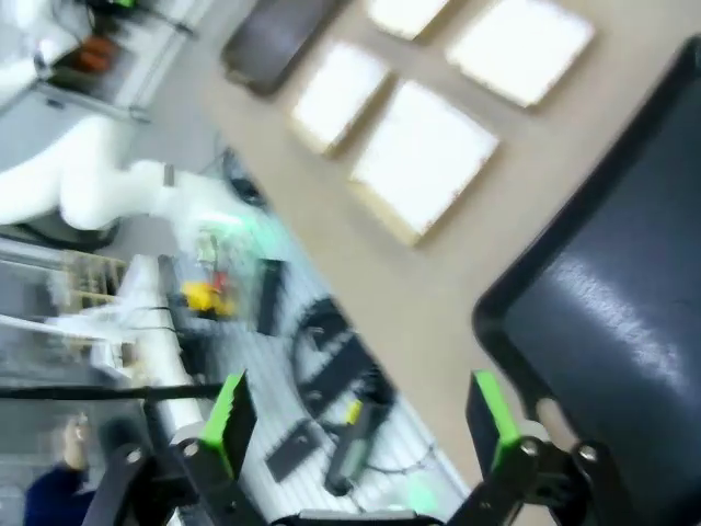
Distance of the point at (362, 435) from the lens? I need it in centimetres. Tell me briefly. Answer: The camera is separated from the point at (362, 435) by 56.3 centimetres.
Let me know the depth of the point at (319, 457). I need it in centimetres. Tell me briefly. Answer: The distance between the lens and the point at (319, 457) is 64.8 centimetres.
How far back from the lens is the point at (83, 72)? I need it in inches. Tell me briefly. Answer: The point at (83, 72) appears at a camera distance of 111.2 inches.
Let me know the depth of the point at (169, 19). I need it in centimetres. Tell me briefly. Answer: The point at (169, 19) appears at a camera distance of 299.0 centimetres.
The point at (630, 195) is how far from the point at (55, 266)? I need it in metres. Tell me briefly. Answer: Taking depth into account, the point at (55, 266) and the point at (630, 195) are 4.094 metres apart.
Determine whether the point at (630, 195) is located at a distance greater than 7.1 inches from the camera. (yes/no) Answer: yes
